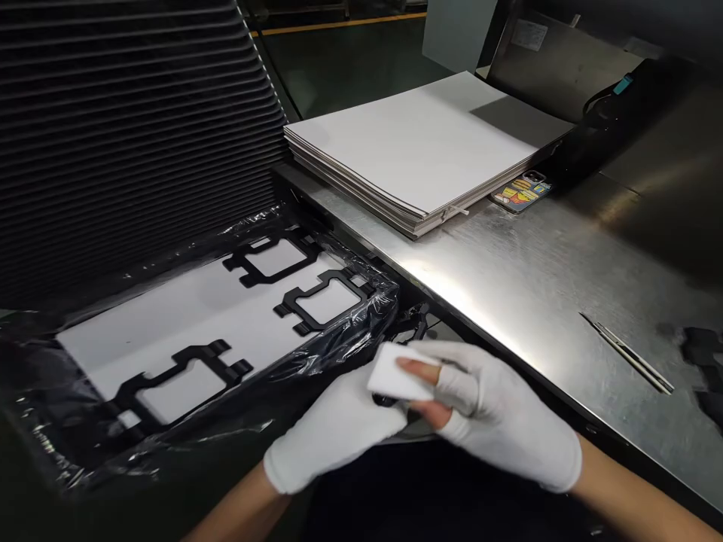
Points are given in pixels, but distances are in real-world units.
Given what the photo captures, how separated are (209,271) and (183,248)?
0.086 metres

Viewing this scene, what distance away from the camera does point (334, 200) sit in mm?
454

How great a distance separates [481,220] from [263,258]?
1.613 ft

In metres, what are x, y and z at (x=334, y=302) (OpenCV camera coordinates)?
(-0.051, 0.089, 0.558)

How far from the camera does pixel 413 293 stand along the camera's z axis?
0.507 meters

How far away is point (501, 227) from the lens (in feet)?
1.311

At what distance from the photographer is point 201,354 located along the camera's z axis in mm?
542

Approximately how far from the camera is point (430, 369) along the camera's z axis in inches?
7.81

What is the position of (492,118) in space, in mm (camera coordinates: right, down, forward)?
(390, -614, 665)

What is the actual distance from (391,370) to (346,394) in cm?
6.3

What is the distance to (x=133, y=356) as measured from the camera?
1.899 ft

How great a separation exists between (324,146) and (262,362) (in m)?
0.523

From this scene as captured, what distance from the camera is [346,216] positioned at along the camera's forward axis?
438mm

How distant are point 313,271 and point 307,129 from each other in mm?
348

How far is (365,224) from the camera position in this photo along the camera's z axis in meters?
0.431

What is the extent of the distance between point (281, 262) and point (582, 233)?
2.123ft

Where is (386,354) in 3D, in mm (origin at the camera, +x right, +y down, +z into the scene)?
(23, 98, 220)

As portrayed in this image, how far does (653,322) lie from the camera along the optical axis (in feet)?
0.956
